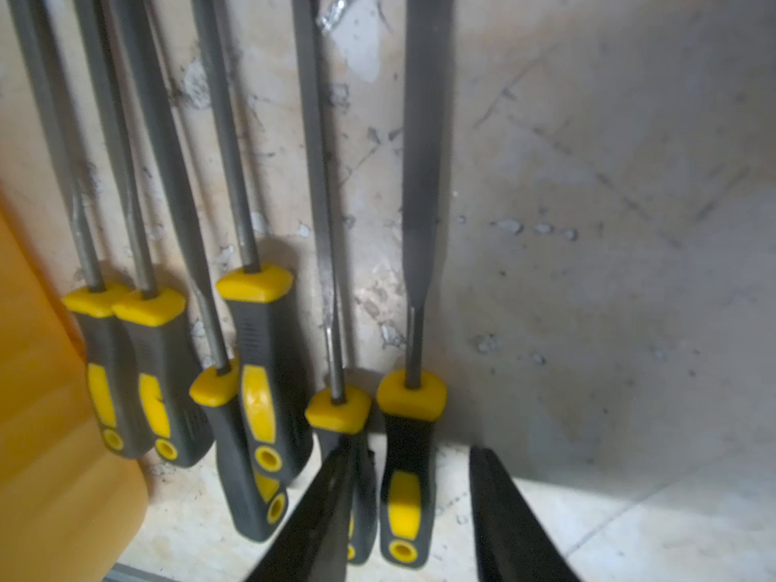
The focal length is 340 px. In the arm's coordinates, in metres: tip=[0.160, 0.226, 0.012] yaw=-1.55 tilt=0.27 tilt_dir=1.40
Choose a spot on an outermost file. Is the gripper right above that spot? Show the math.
Outermost file: pixel (410, 484)
Where the gripper would land: (415, 474)
Error right in the image ~ 0.000 m
Error up in the image ~ 0.004 m
Image right, in the arm's axes = (cos(yaw), sin(yaw)) = (cos(-1.55), sin(-1.55)) = (0.021, -1.000)
Image up, in the arm's axes = (-sin(yaw), cos(yaw)) = (1.000, 0.021)
Move = error right * image right + error up * image up = 0.000 * (0.021, -1.000) + 0.004 * (1.000, 0.021) = (0.004, 0.000) m
Goal = tip + move = (0.160, 0.226) + (0.004, 0.000) = (0.164, 0.226) m
Distance to move = sqrt(0.004**2 + 0.000**2) = 0.004 m
Lined up (within 0.02 m)? 0.004 < 0.02, so yes
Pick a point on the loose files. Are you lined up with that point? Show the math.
Loose files: pixel (263, 347)
Where the gripper would land: (415, 474)
Error right in the image ~ -0.038 m
Error up in the image ~ 0.035 m
Image right, in the arm's axes = (cos(yaw), sin(yaw)) = (cos(-1.55), sin(-1.55)) = (0.021, -1.000)
Image up, in the arm's axes = (-sin(yaw), cos(yaw)) = (1.000, 0.021)
Move = error right * image right + error up * image up = -0.038 * (0.021, -1.000) + 0.035 * (1.000, 0.021) = (0.034, 0.039) m
Goal = tip + move = (0.160, 0.226) + (0.034, 0.039) = (0.194, 0.265) m
Distance to move = sqrt(0.034**2 + 0.039**2) = 0.052 m
Lined up (within 0.02 m)? 0.052 >= 0.02, so no
